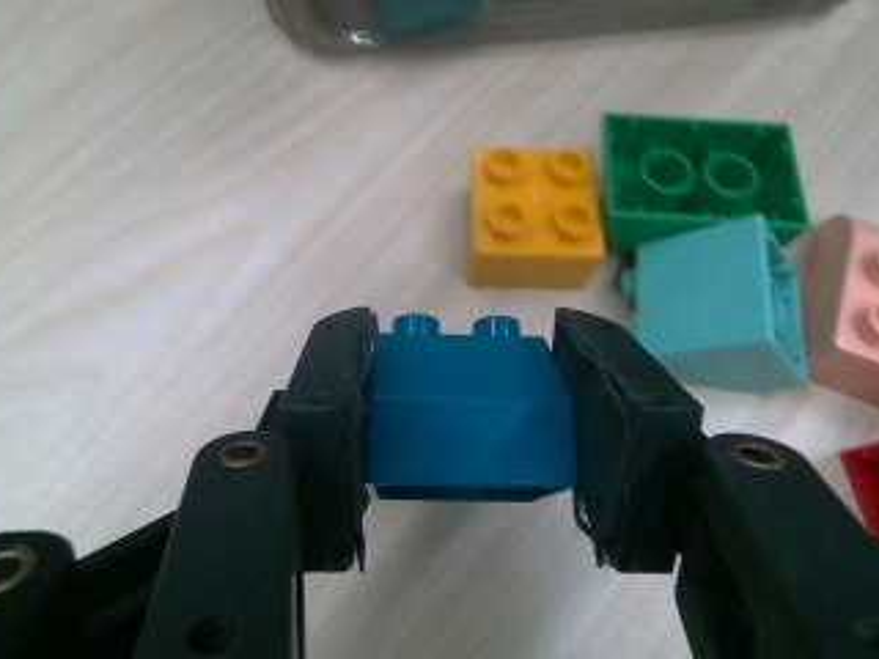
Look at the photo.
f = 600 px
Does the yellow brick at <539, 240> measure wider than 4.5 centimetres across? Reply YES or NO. NO
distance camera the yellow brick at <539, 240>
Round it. 15 centimetres from the camera.
